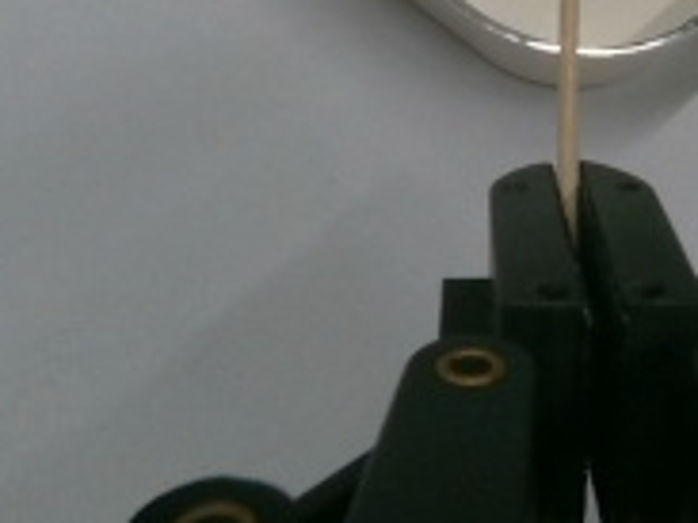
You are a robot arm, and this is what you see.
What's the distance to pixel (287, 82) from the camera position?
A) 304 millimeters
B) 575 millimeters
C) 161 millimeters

C

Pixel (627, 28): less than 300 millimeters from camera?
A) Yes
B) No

A

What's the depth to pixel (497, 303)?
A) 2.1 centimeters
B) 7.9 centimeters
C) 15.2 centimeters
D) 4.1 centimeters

B

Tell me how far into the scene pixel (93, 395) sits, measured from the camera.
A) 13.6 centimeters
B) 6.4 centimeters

A

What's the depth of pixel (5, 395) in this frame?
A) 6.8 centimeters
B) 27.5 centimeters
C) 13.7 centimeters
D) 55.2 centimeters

C

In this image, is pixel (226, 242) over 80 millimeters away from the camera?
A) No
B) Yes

B

